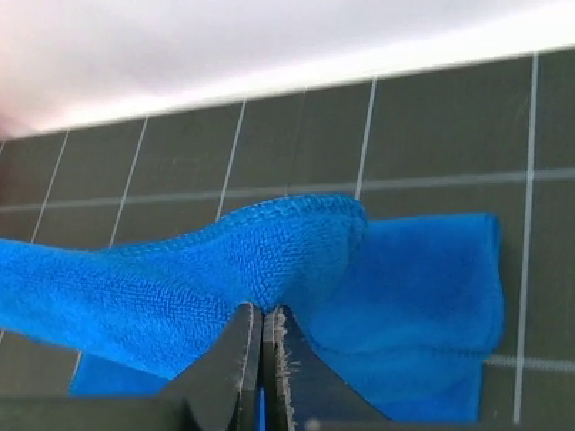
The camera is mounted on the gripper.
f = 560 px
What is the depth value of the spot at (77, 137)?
Around 544 mm.
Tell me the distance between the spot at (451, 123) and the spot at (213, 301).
That's roughly 258 mm.
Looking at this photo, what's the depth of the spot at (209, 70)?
458 mm from the camera.
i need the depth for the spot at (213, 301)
Close to 151 mm.
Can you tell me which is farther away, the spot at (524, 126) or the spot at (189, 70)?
the spot at (189, 70)
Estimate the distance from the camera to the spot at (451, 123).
It's about 362 mm away.
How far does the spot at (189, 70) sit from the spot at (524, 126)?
Roughly 261 mm in a straight line.
